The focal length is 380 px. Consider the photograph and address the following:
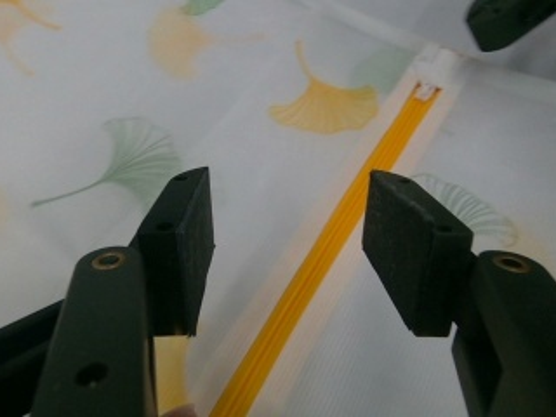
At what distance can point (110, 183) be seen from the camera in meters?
0.159

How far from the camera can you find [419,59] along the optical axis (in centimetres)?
20.4

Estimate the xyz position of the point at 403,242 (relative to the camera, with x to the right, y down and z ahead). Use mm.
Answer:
(29, 8, 90)

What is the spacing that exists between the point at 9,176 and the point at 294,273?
12.9 cm

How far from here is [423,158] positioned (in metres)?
0.177

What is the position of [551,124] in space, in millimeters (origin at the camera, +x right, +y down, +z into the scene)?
(138, -42, 194)

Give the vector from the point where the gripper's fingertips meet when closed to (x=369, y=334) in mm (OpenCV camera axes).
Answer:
(28, 45, 30)

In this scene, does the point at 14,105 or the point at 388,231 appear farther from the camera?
the point at 14,105

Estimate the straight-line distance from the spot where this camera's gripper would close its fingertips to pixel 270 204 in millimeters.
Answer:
49

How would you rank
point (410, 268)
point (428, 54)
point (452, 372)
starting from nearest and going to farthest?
point (410, 268), point (452, 372), point (428, 54)

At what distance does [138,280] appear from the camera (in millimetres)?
67

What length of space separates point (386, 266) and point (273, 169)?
0.082m

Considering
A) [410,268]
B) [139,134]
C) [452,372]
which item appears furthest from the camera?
[139,134]

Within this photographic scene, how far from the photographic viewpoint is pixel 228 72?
18.9 cm

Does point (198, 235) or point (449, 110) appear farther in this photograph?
point (449, 110)

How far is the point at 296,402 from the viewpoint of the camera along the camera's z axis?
0.129 meters

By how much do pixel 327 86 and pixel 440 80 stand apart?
61mm

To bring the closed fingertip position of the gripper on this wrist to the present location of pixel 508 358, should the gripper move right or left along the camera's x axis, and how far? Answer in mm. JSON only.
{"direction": "right", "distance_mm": 30}

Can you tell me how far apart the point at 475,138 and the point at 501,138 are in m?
0.014

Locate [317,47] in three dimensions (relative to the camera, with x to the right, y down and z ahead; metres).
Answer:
(0.021, -0.085, 0.201)

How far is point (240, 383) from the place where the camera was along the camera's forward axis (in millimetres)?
130

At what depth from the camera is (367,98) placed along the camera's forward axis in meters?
0.189

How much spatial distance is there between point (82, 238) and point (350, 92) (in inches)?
5.51

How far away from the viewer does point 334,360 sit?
137 mm

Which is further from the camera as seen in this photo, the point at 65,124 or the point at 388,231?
the point at 65,124

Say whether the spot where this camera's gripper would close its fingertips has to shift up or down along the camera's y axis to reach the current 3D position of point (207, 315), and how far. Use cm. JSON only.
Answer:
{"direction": "down", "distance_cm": 3.8}
